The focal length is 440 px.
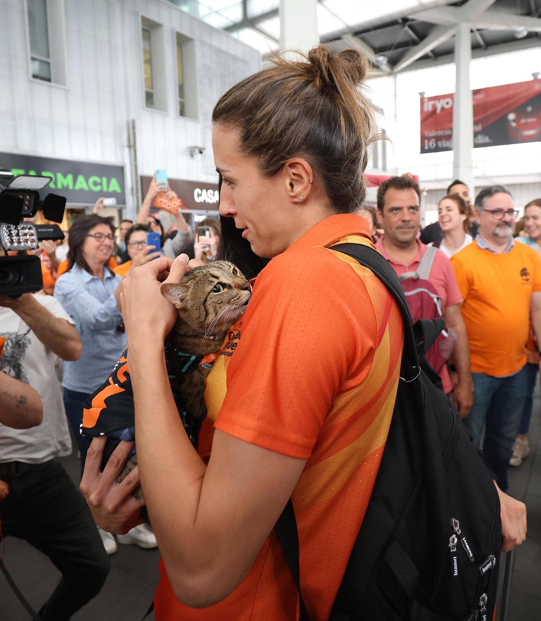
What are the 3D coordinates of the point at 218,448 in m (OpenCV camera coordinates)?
(-0.07, 0.20, 0.64)

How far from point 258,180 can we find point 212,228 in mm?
3750

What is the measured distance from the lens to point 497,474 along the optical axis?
3.07 m

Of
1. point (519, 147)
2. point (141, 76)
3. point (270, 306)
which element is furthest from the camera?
point (519, 147)

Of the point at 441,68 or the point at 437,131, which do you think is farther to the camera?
the point at 441,68

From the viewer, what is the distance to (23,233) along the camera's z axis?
1.51m

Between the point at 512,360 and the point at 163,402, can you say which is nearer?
the point at 163,402

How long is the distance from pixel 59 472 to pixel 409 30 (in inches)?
710

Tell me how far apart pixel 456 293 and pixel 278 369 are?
2633 millimetres

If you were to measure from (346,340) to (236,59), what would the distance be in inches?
475

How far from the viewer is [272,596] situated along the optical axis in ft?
2.76

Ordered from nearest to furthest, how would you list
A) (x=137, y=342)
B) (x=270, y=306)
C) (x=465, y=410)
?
(x=270, y=306) → (x=137, y=342) → (x=465, y=410)

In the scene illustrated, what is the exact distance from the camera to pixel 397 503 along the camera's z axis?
2.60 ft

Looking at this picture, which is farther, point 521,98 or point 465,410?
point 521,98

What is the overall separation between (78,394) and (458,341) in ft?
8.41

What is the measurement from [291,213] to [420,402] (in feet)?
1.42

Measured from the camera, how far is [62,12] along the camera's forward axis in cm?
738

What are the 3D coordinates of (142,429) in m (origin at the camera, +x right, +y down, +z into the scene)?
(-0.21, 0.20, 0.73)

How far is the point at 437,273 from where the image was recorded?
289 cm

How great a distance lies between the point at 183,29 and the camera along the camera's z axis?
373 inches

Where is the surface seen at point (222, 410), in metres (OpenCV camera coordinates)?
(-0.07, 0.14, 0.64)

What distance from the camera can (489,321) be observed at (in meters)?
3.03

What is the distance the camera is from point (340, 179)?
2.84ft
